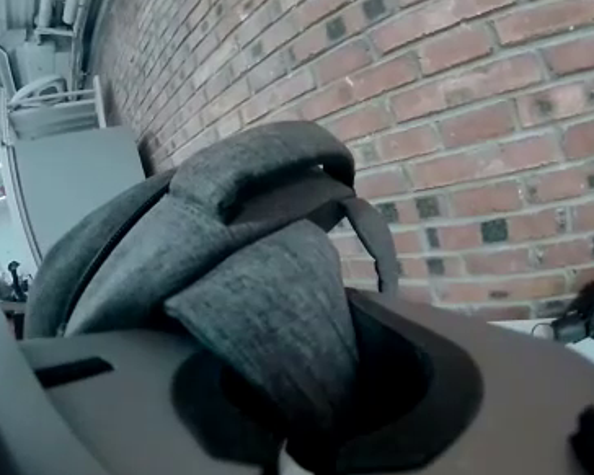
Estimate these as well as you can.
Q1. What distance is there between the spot at pixel (186,54) and the spot at pixel (242,95) in cm?
A1. 31.3

Q2. I need to know: is the spot at pixel (531,230) nearer the camera than the spot at pixel (242,95) is? Yes or no?
A2. Yes.

Q3. Find the distance between the spot at pixel (426,49) and the camera. Measure in cm.
A3. 25.8

